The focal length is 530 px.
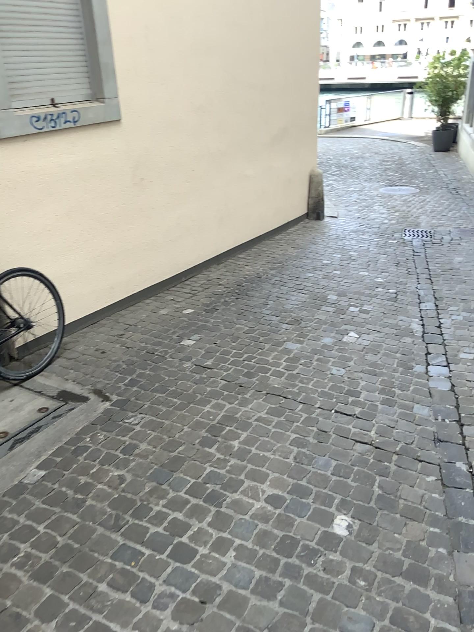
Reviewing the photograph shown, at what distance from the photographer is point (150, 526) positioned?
2.08 metres

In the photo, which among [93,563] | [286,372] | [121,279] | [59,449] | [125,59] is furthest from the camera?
[121,279]

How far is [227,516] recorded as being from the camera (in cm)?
213

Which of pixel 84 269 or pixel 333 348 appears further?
pixel 84 269

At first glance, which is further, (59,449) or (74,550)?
(59,449)

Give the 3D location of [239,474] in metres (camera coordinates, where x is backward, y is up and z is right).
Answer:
(-2.37, -0.74, 0.02)

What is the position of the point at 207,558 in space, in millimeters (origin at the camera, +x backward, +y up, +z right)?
(-1926, -912, -105)

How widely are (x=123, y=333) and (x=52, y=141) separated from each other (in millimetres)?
1388

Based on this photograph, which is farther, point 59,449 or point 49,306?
point 49,306

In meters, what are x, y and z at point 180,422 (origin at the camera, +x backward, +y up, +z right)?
(-2.77, -0.60, -0.29)

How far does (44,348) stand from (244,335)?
1.37 meters

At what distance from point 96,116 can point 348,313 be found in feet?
7.85

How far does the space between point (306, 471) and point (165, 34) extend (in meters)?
3.56

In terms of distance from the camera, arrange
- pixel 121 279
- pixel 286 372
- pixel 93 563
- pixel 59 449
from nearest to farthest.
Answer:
1. pixel 93 563
2. pixel 59 449
3. pixel 286 372
4. pixel 121 279

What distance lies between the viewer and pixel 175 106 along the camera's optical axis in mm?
4480

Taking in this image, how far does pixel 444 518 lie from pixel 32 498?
1.71 m

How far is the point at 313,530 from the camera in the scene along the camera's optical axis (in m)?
2.05

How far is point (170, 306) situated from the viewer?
4352 mm

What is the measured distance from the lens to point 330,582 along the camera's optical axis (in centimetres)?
182

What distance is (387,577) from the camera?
184 centimetres

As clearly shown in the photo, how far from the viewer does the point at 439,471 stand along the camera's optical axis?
2385 mm

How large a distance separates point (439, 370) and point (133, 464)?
6.61ft

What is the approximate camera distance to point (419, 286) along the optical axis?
481cm
